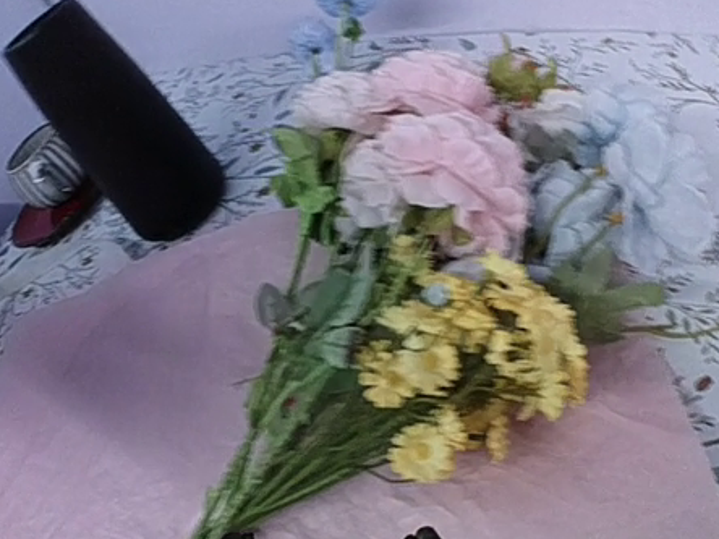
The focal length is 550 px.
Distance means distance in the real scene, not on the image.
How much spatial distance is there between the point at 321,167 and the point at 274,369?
12.6 cm

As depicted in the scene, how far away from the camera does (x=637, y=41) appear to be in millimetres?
398

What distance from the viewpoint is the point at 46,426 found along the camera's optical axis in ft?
1.212

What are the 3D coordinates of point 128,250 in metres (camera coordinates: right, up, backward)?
(-0.213, 0.018, -0.480)

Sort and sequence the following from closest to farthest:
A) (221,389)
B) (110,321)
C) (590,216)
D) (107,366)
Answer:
(590,216) < (221,389) < (107,366) < (110,321)

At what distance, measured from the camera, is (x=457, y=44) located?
0.487m

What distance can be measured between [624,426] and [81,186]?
0.589m

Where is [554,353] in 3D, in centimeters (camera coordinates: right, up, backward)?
(7.3, -3.1, -19.5)

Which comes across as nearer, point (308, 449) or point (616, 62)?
point (308, 449)

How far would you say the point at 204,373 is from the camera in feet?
1.131

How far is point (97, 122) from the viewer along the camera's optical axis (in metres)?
0.367

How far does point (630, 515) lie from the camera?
0.630 feet

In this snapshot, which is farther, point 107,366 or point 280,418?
point 107,366

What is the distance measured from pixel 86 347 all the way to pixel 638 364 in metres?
0.396

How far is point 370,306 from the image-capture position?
0.770 ft

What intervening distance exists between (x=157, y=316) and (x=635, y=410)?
328 mm

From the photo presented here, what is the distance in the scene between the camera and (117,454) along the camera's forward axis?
327mm
